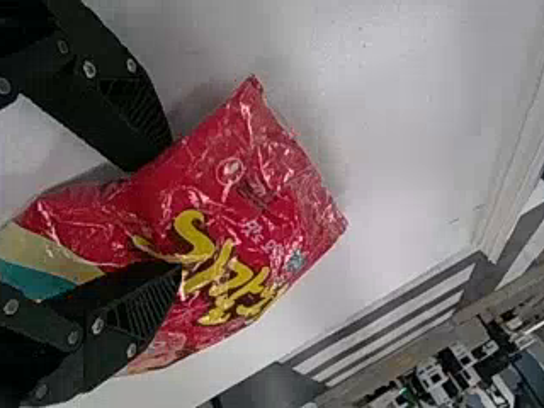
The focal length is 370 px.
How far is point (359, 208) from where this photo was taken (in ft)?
1.099

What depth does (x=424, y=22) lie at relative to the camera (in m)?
0.205

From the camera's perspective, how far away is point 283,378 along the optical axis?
13.018ft

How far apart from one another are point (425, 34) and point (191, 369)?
17.21 inches

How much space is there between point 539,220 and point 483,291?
2084mm

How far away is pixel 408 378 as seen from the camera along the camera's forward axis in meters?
8.375

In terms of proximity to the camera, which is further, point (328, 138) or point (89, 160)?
point (328, 138)

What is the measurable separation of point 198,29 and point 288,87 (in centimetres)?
5.9

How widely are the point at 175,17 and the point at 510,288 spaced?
22.409 ft

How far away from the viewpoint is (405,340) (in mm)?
5458

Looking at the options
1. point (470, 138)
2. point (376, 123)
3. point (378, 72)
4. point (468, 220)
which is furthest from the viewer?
point (468, 220)

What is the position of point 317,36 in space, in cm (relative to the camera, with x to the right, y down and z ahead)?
(2.3, -8.6, 18.8)

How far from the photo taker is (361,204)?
0.332 meters

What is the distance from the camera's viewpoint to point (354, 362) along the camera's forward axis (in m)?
5.043

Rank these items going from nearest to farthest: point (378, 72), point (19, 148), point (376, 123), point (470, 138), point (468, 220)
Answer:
1. point (19, 148)
2. point (378, 72)
3. point (376, 123)
4. point (470, 138)
5. point (468, 220)

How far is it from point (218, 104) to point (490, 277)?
547.1 centimetres

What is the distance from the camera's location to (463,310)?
18.458 ft

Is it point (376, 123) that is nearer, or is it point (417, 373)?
point (376, 123)

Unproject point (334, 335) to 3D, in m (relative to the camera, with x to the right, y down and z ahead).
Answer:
(0.604, 1.274, 3.528)

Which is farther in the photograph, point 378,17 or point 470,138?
point 470,138

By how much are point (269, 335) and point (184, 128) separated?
14.05 inches

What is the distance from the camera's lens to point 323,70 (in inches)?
8.07

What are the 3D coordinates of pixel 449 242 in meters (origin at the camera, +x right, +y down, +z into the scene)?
(0.256, 0.055, 0.511)
